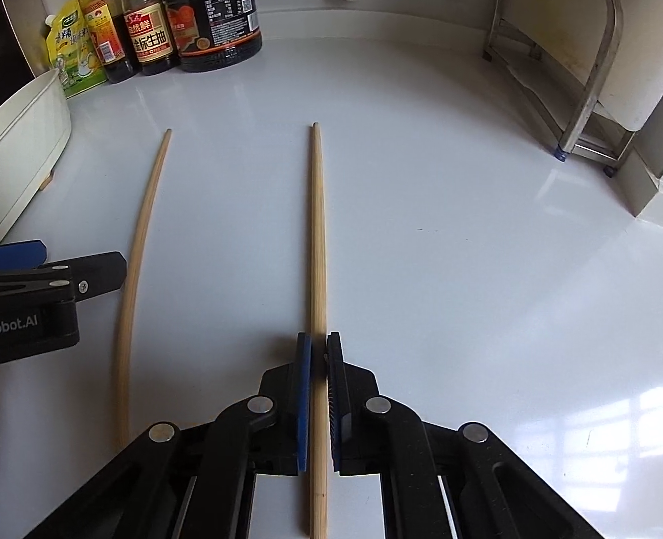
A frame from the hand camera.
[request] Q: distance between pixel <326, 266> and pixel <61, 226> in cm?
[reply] Somewhere around 20.5 cm.
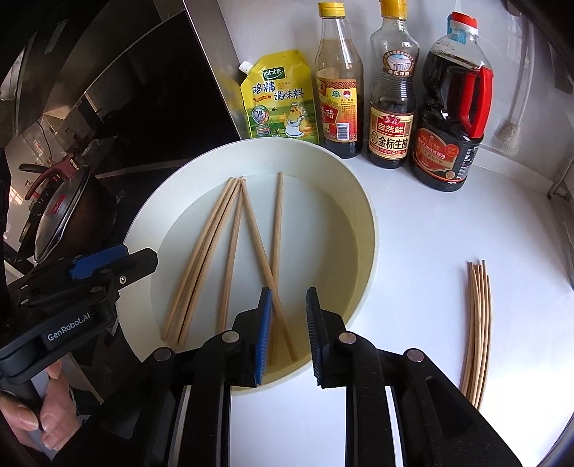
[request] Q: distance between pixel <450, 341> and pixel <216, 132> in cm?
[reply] Somewhere around 45.6 cm.
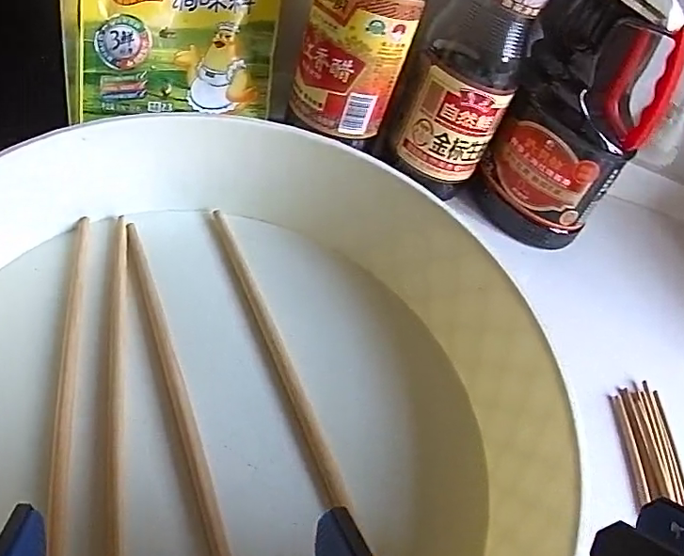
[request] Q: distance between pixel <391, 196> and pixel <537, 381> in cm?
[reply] Somewhere around 11.1 cm.
